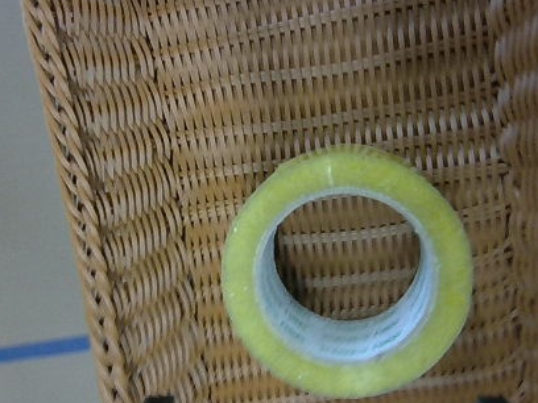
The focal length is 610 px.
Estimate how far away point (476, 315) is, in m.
0.32
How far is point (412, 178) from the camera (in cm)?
26.3
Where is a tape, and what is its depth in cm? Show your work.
Position in the image: (372, 356)
Edges: (259, 187), (434, 362)
Span in the image = sqrt((434 - 259)^2 + (362 - 187)^2) = 247 px
Physical span: about 11.3 cm
Depth = focal length * physical span / span in the image = 610 * 11.3 / 247 = 27.9 cm
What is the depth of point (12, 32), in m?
0.34
